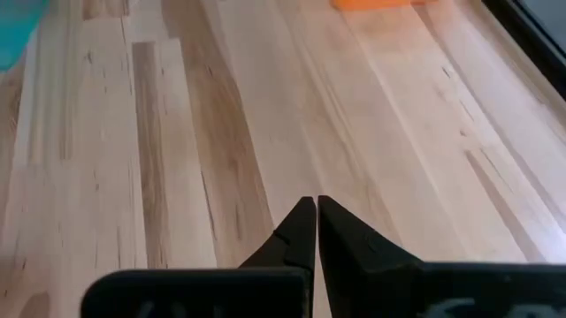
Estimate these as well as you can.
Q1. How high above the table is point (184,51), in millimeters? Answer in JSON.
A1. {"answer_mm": 0}

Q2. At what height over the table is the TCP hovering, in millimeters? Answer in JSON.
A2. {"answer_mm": 105}

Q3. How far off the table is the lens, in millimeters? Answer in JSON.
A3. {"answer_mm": 211}

